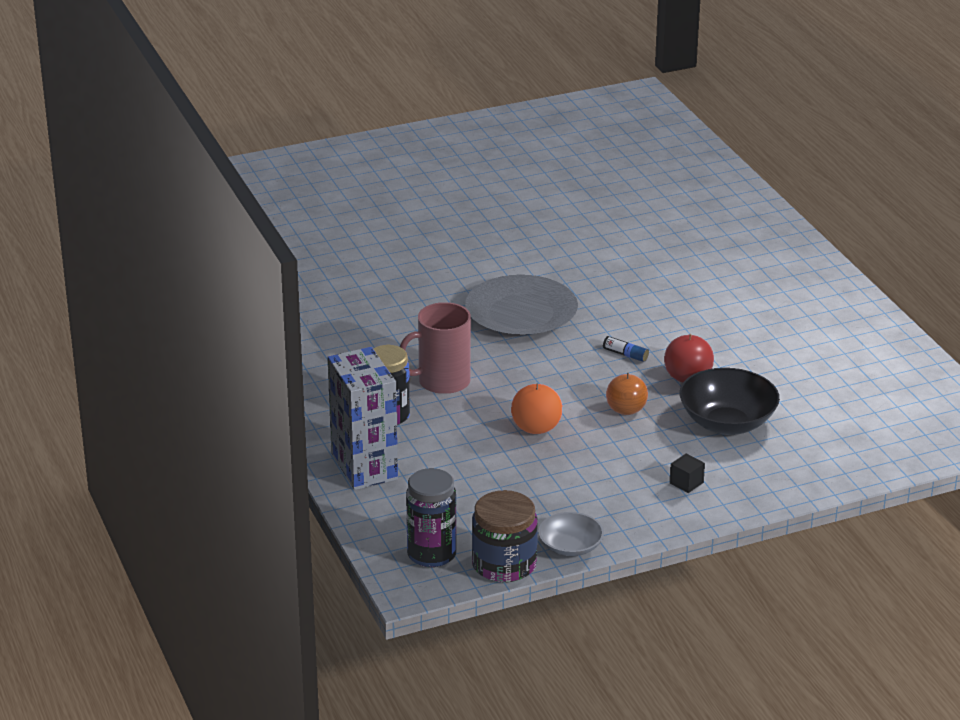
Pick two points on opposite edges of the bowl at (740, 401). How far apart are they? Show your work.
Physical size ≈ 14.2 cm
Edge pixels: (681, 401), (778, 401)
Size in pixels = 778 − 681 = 97 px
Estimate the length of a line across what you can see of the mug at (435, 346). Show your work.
Physical size ≈ 13.4 cm
Edge pixels: (435, 303), (435, 392)
Size in pixels = 392 − 303 = 89 px
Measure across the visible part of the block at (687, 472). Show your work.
Physical size ≈ 5.5 cm
Edge pixels: (670, 464), (703, 481)
Size in pixels = √((703 − 670)² + (481 − 464)²) = 37 px
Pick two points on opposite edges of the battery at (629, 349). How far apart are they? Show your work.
Physical size ≈ 7.2 cm
Edge pixels: (604, 341), (647, 356)
Size in pixels = √((647 − 604)² + (356 − 341)²) = 46 px
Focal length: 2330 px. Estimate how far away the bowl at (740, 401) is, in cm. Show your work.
Distance from the camera = focal length × physical size / size in pixels = 2330 × 14.2 / 97 = 341.1 cm
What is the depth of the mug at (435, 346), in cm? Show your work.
Distance from the camera = focal length × physical size / size in pixels = 2330 × 13.4 / 89 = 350.8 cm
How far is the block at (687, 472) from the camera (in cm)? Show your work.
Distance from the camera = focal length × physical size / size in pixels = 2330 × 5.5 / 37 = 346.4 cm
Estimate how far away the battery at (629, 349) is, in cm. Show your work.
Distance from the camera = focal length × physical size / size in pixels = 2330 × 7.2 / 46 = 364.7 cm
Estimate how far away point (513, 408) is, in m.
3.379
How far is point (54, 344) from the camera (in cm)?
479.3
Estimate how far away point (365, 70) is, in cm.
585.1
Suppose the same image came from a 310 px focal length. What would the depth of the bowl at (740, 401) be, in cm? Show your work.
Distance from the camera = focal length × physical size / size in pixels = 310 × 14.2 / 97 = 45.4 cm
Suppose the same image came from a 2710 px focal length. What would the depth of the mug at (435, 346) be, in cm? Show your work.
Distance from the camera = focal length × physical size / size in pixels = 2710 × 13.4 / 89 = 408.0 cm
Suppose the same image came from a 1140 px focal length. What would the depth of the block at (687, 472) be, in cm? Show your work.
Distance from the camera = focal length × physical size / size in pixels = 1140 × 5.5 / 37 = 169.5 cm
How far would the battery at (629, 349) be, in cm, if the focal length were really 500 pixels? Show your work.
Distance from the camera = focal length × physical size / size in pixels = 500 × 7.2 / 46 = 78.3 cm
